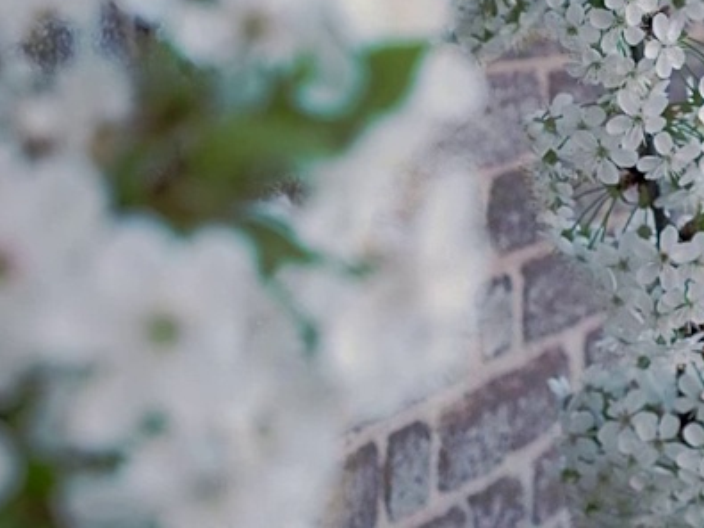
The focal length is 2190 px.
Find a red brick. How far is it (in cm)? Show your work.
Position in the image: (498, 420)
Endpoints: (439, 475), (565, 357)
Span in the image = sqrt((565 - 439)^2 + (475 - 357)^2) = 173 px
Actual span ≈ 12.3 cm
Distance from the camera = focal length * actual span / span in the image = 2190 * 12.3 / 173 = 155.7 cm
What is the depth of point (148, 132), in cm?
66.4
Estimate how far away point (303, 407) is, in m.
0.663
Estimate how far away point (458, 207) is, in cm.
68.3
